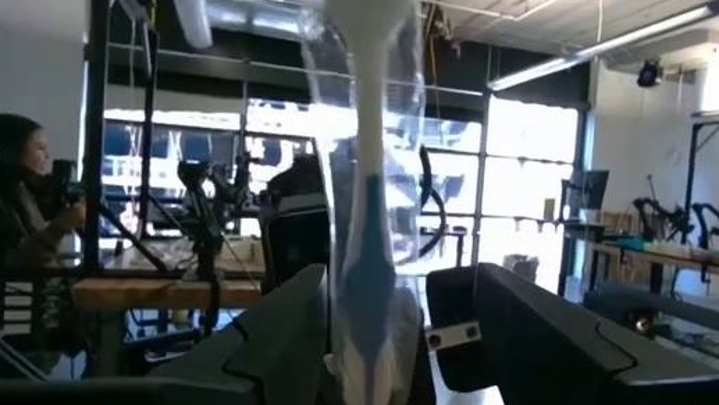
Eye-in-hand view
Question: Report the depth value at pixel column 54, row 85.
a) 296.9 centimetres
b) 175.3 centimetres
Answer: a) 296.9 centimetres

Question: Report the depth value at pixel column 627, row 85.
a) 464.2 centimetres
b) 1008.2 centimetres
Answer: a) 464.2 centimetres

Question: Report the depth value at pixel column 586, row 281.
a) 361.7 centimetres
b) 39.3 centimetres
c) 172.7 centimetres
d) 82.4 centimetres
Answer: a) 361.7 centimetres

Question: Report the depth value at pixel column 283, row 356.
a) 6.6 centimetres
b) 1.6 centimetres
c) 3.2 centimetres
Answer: a) 6.6 centimetres

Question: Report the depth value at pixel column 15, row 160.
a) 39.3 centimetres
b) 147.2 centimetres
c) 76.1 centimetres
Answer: b) 147.2 centimetres

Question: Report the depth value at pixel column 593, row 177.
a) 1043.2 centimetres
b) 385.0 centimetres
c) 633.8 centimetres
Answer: b) 385.0 centimetres

